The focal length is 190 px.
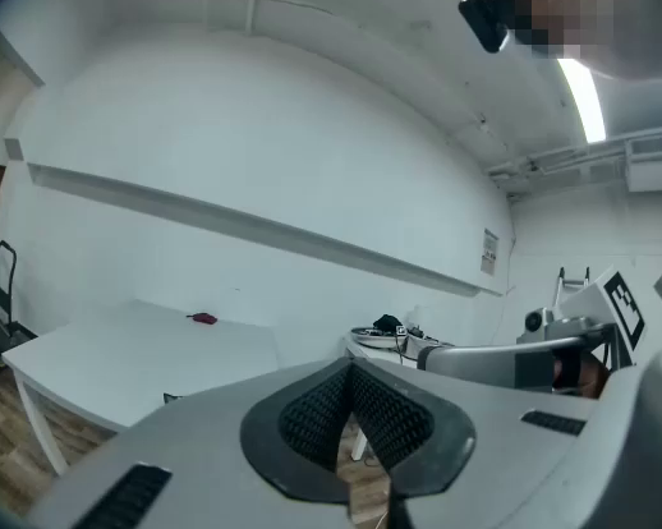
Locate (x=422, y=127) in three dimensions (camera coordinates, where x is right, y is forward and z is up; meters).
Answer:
(0.754, 1.325, 1.168)

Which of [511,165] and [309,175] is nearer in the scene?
[309,175]

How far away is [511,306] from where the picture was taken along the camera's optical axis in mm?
1836

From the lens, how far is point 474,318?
1.78m

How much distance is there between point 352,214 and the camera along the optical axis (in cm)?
114.6

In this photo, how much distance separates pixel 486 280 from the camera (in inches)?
67.26

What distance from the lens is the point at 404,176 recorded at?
1.27 m

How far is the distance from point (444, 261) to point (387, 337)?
834mm

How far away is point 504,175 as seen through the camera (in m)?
1.56

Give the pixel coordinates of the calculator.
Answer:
(171, 398)

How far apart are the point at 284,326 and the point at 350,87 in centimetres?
171.8

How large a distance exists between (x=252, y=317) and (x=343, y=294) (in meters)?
0.60

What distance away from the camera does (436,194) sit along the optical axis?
1.39m

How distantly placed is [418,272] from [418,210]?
493 mm

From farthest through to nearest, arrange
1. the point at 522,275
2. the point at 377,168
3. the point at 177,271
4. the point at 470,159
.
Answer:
1. the point at 522,275
2. the point at 470,159
3. the point at 377,168
4. the point at 177,271

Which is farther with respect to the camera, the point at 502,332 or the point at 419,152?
the point at 502,332

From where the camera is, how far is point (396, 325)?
1125mm

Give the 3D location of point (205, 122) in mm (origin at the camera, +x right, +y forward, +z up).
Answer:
(-709, 833, 789)

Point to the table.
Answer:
[125, 357]
